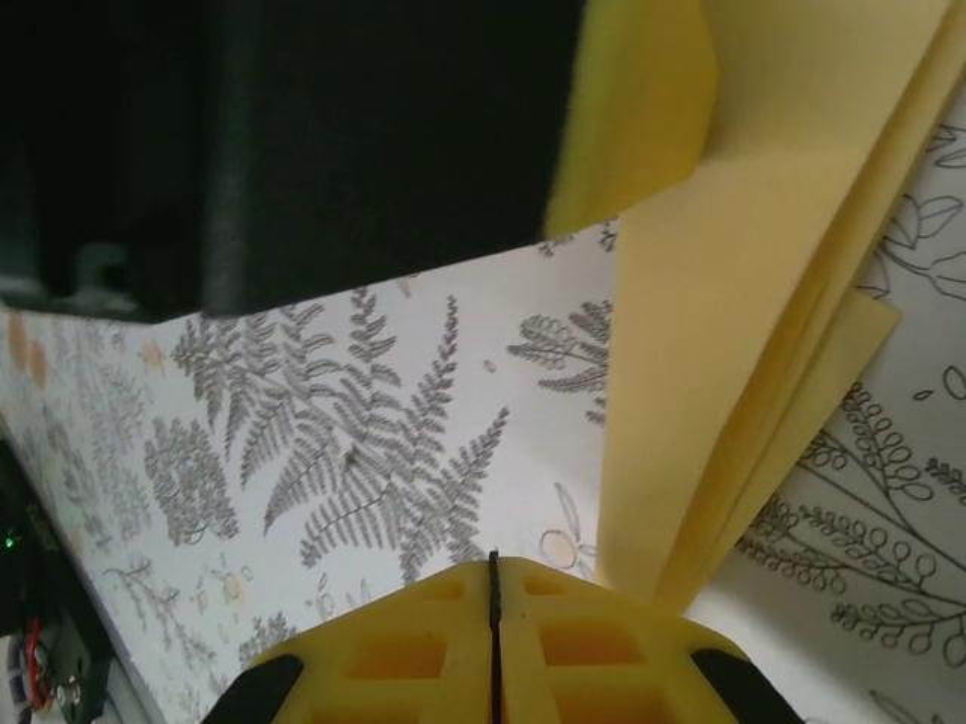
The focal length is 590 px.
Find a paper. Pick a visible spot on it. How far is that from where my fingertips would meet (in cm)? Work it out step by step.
Where the fingertips would meet: pixel (494, 585), depth: about 9.3 cm
Paper: pixel (710, 279), depth: about 9.7 cm
Forward = object depth - fingertip depth = 9.7 - 9.3 = 0.4 cm
Right of the fingertips: about 3.5 cm
Down from the fingertips: about -4.9 cm
Total distance = sqrt(forward^2 + right^2 + down^2) = sqrt(0.4^2 + 3.5^2 + (-4.9)^2) = 6.0 cm
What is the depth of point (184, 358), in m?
0.22
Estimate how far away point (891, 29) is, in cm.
7.7
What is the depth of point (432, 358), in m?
0.14
